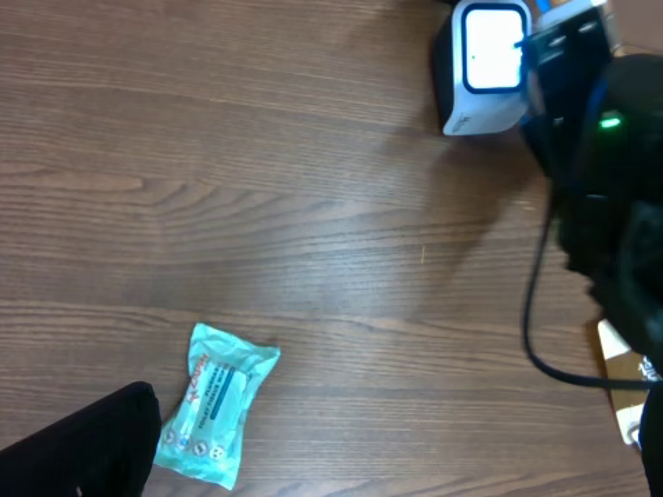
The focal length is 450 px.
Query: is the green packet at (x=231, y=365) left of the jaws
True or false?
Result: true
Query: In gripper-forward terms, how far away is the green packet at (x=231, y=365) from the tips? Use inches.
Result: 9.9
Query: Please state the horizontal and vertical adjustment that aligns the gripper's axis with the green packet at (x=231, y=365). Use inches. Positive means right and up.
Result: -5.7, -8.0
